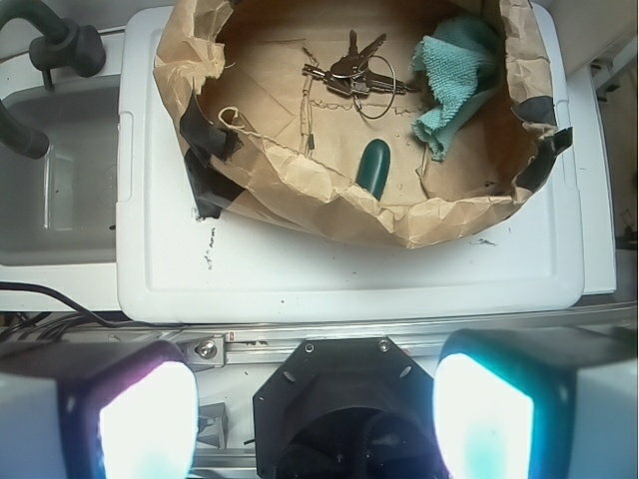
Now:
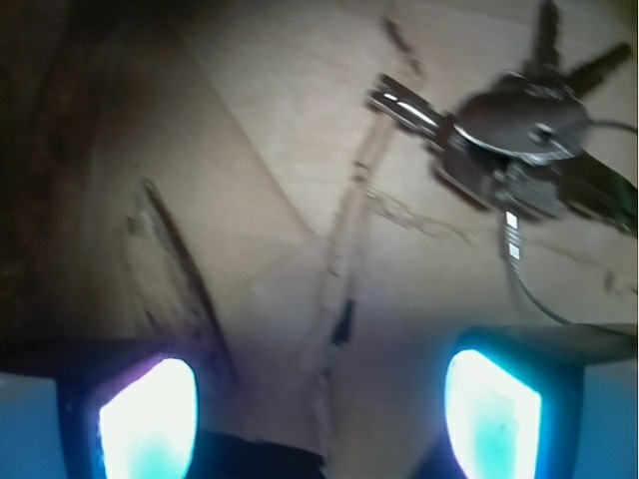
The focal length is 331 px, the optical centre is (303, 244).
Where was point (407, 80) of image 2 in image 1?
[313, 64]
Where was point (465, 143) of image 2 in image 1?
[335, 78]
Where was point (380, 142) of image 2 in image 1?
[309, 83]
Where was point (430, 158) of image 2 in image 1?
[326, 85]
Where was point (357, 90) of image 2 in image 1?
[298, 70]
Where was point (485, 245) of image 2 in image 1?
[350, 107]
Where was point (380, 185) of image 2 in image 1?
[312, 96]
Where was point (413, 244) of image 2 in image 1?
[327, 112]
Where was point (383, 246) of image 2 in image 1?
[318, 115]
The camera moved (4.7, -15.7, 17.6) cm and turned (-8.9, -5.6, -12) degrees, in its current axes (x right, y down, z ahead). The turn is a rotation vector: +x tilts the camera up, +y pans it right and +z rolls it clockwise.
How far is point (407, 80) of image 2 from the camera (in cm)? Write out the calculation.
Match in image 1: (313, 64)
Lens distortion: small
With the camera's turn undone = (313, 64) rotated by (8.9, 5.6, 12) degrees = (396, -2)
Parallax in y = -2 - 80 = -82 px
Pixels from centre = -2 - 244 = -246 px
Depth = (focal length * move down - pixels from centre * move ahead) / parallax = (331 * (-15.7) - (-246) * 17.6) / (-82) = (-5196.7 - (-4329.6)) / (-82) = -867.1 / (-82) = 10.6 cm
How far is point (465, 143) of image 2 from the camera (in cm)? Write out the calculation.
Match in image 1: (335, 78)
Lens distortion: small
With the camera's turn undone = (335, 78) rotated by (8.9, 5.6, 12) degrees = (417, 19)
Parallax in y = 19 - 143 = -124 px
Pixels from centre = 19 - 244 = -225 px
Depth = (focal length * move down - pixels from centre * move ahead) / parallax = (331 * (-15.7) - (-225) * 17.6) / (-124) = (-5196.7 - (-3960)) / (-124) = -1236.7 / (-124) = 10.0 cm
